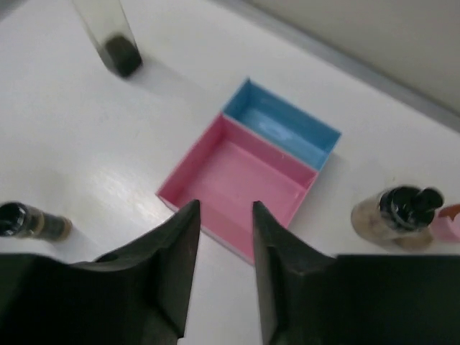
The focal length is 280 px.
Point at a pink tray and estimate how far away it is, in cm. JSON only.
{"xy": [232, 169], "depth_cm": 45.8}
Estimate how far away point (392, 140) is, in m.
0.492
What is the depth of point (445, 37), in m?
0.436
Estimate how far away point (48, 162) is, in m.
0.449
